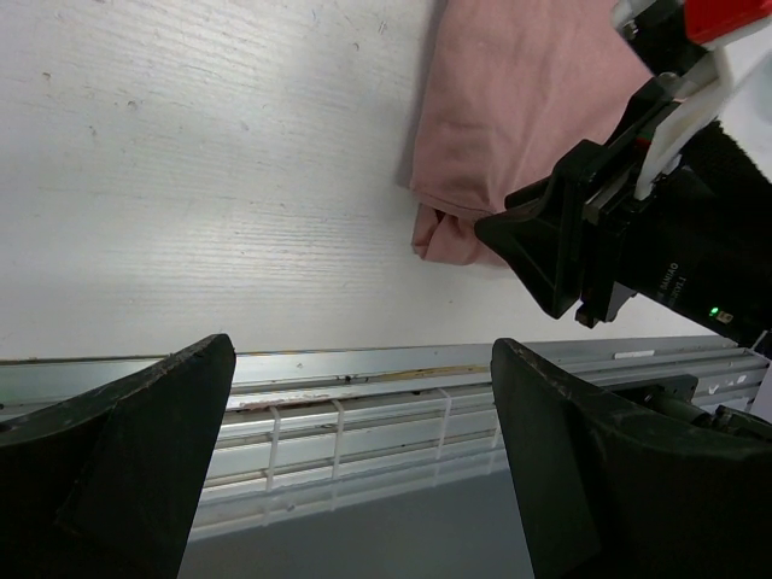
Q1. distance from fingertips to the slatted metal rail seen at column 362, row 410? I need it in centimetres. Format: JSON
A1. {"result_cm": 22.3}

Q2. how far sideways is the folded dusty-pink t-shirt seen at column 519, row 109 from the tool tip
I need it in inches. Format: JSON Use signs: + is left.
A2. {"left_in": -3.8}

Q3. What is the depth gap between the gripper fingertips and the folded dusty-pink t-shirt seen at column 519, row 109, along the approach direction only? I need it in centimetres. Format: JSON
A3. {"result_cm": 20.6}

